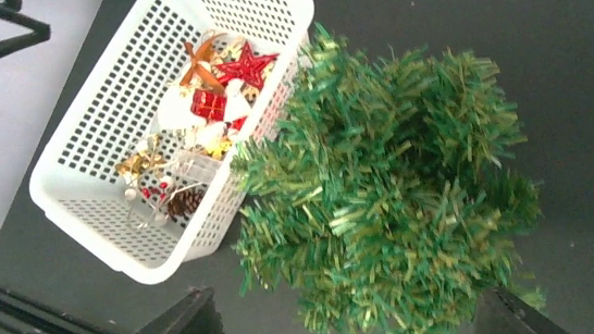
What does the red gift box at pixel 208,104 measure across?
3.9cm, roughly.
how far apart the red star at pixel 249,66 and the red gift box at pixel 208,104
Straight line: 8.1cm.
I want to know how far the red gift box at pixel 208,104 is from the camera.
Approximately 53.2cm.
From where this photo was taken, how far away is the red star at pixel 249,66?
Estimated at 57.0cm.
